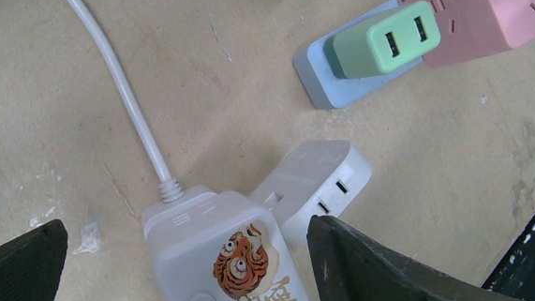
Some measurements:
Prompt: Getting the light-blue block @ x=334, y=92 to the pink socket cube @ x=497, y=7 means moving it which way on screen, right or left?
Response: right

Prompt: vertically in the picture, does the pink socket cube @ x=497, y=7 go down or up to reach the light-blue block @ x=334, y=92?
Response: down

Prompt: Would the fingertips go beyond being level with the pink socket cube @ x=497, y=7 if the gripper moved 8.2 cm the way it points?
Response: no

